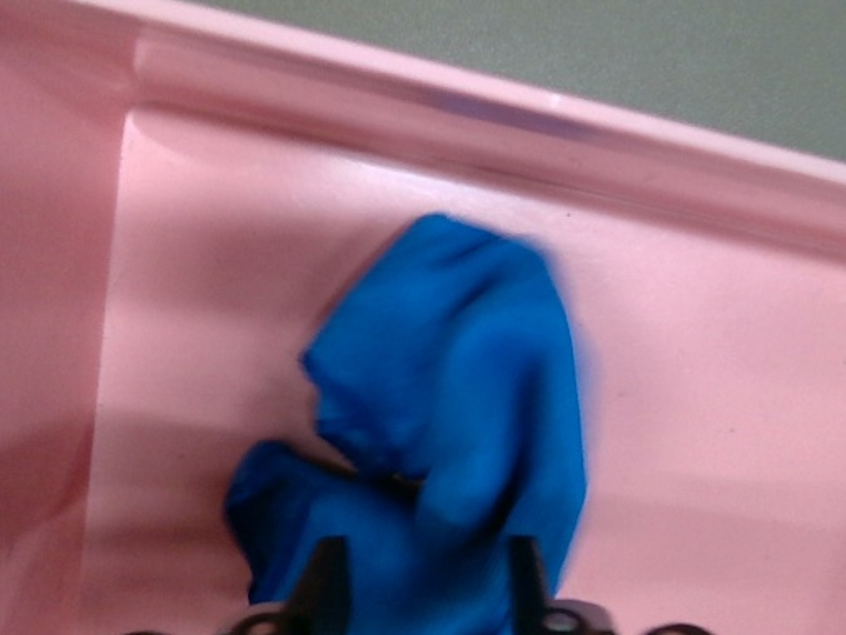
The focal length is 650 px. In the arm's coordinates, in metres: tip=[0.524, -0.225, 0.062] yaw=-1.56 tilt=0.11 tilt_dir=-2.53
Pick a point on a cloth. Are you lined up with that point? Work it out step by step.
Cloth: at (423, 559)
Spot straight below the gripper: (426, 570)
Offset right in the picture ≈ -0.001 m
Offset up in the picture ≈ 0.003 m
Picture right, in the arm's axes = (cos(yaw), sin(yaw)) = (cos(-1.56), sin(-1.56)) = (0.011, -1.000)
Picture up, in the arm's axes = (-sin(yaw), cos(yaw)) = (1.000, 0.011)
Move = offset right × picture right + offset up × picture up = -0.001 × (0.011, -1.000) + 0.003 × (1.000, 0.011) = (0.003, 0.001) m
Target = tip + move = (0.524, -0.225) + (0.003, 0.001) = (0.527, -0.224) m
Length of the move = √(0.003² + 0.001²) = 0.003 m
Lined up (within 0.02 m)? 0.003 < 0.02, so yes
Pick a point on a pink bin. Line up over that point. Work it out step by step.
Pink bin: at (731, 417)
Spot straight below the gripper: (426, 570)
Offset right in the picture ≈ 0.105 m
Offset up in the picture ≈ 0.017 m
Picture right, in the arm's axes = (cos(yaw), sin(yaw)) = (cos(-1.56), sin(-1.56)) = (0.011, -1.000)
Picture up, in the arm's axes = (-sin(yaw), cos(yaw)) = (1.000, 0.011)
Move = offset right × picture right + offset up × picture up = 0.105 × (0.011, -1.000) + 0.017 × (1.000, 0.011) = (0.018, -0.105) m
Target = tip + move = (0.524, -0.225) + (0.018, -0.105) = (0.542, -0.330) m
Length of the move = √(0.018² + (-0.105)²) = 0.107 m
Lined up before the move (within 0.02 m)? 0.107 ≥ 0.02, so no
